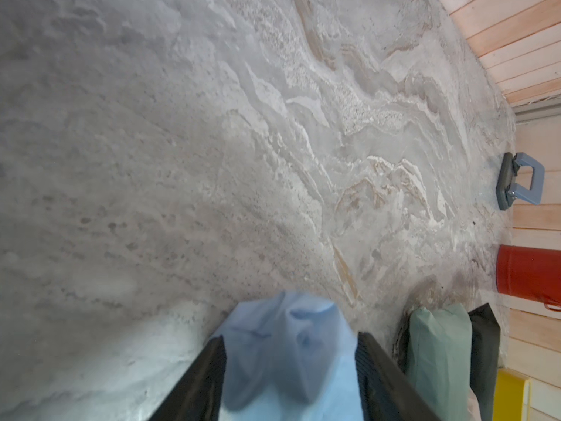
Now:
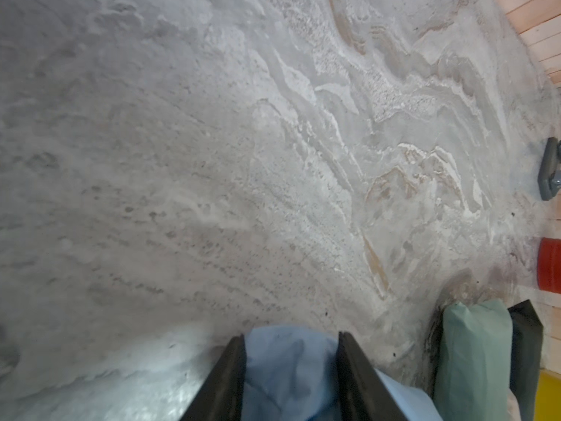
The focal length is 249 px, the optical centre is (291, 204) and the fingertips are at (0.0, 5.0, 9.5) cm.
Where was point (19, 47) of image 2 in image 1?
out of view
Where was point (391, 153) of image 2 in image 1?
[361, 165]
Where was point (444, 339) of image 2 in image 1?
[410, 344]
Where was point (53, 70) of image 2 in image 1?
[1, 73]
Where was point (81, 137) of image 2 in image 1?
[32, 144]
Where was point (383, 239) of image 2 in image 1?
[352, 248]
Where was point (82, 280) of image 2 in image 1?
[29, 296]
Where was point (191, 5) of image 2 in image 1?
[158, 14]
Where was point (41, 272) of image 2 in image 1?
out of view
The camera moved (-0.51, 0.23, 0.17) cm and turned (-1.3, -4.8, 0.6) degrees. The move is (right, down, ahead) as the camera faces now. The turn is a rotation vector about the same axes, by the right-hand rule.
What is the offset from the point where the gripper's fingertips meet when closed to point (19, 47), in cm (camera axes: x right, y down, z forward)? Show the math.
In image 1: out of view, so can't triangulate
Depth by eye ≈ 7.7 cm
Right of the camera ≈ -8.4 cm
Down from the camera ≈ -4.6 cm
Offset = (right, down, depth) − fingertips = (-8.4, -4.6, 7.7) − (0.0, 5.0, 9.5) = (-8.4, -9.6, -1.8) cm
Between the fingers? no
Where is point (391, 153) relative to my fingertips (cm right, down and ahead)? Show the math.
In image 1: (361, 165)
Lens distortion: small
Without the rotation = (361, 165) rotated by (1.3, 4.8, -0.6) degrees = (384, 157)
Shift in x = 384 − 391 = -7 px, too small to triangulate
Depth by eye ≈ 18.7 cm
Right of the camera ≈ 7.6 cm
Down from the camera ≈ -3.5 cm
Offset = (right, down, depth) − fingertips = (7.6, -3.5, 18.7) − (0.0, 5.0, 9.5) = (7.6, -8.5, 9.2) cm
Between the fingers? no
